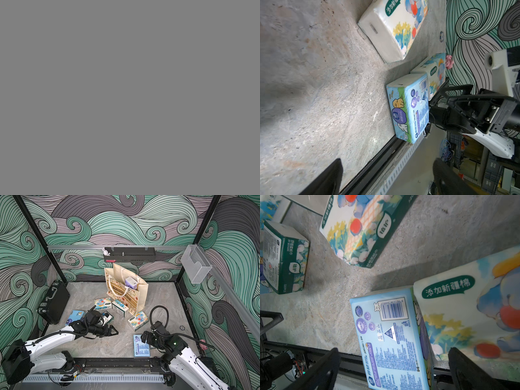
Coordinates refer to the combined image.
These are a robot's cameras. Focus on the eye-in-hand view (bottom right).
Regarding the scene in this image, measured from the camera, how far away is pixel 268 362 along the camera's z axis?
36.3 cm

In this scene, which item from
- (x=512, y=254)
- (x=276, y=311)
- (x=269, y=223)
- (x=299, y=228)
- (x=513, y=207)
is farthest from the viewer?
(x=276, y=311)

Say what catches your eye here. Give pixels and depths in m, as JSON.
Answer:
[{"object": "cartoon pack", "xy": [486, 313], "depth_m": 0.095}]

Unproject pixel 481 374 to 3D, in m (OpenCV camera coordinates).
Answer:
(0.055, 0.046, 0.065)

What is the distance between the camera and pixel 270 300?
0.433 meters

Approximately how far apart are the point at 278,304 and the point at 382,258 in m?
0.458

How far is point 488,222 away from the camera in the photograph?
129 millimetres

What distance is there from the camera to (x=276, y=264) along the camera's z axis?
251 mm

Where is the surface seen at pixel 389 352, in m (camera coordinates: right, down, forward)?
(0.000, 0.075, 0.147)

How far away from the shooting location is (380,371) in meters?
0.158

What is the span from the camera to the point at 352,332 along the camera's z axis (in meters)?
0.259

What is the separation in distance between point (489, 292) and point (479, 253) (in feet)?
0.229

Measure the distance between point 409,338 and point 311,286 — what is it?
301 mm

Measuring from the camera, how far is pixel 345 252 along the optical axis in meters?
0.158

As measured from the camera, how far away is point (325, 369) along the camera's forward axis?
0.262ft

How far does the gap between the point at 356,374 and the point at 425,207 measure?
0.351 metres

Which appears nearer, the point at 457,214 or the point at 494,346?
the point at 494,346

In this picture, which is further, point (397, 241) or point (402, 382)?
point (397, 241)
